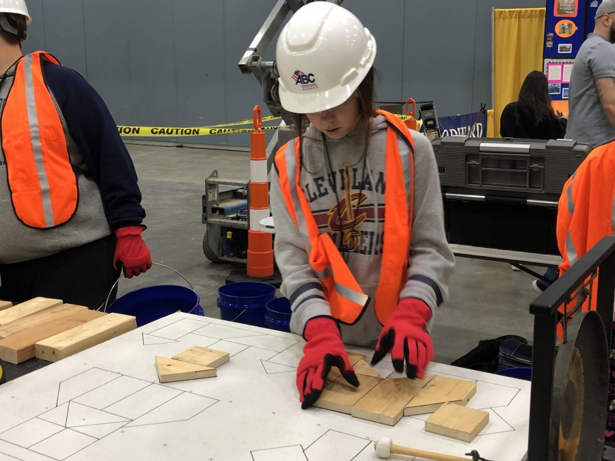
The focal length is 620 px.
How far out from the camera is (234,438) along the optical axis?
1254 millimetres

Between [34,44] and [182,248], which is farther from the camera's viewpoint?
[34,44]

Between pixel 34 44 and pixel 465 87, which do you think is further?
pixel 34 44

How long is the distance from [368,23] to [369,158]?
8.89m

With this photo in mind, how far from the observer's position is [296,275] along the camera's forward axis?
167 cm

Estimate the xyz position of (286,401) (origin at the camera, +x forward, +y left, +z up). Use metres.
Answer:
(1.42, 0.05, -0.39)

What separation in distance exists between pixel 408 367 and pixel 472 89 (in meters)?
8.50

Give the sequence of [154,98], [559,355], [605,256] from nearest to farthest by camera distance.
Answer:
[559,355]
[605,256]
[154,98]

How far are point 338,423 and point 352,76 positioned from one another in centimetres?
83

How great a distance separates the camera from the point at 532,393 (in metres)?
0.95

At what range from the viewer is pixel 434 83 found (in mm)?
9602

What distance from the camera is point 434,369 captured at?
1.59 metres

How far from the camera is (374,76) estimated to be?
1.66 meters

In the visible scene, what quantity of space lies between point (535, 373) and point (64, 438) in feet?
3.06

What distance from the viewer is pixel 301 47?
1.52 metres

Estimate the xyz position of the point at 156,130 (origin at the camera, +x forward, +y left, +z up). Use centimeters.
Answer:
(716, 175, 115)

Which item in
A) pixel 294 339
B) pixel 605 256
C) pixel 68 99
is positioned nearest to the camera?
pixel 605 256

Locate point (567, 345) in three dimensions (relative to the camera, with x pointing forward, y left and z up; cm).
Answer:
(103, -43, -19)

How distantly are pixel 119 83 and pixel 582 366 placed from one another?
12.8 metres

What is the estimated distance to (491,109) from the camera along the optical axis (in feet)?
29.3

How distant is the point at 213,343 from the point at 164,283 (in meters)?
3.23

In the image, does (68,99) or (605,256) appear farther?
(68,99)

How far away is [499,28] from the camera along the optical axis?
8.60 meters
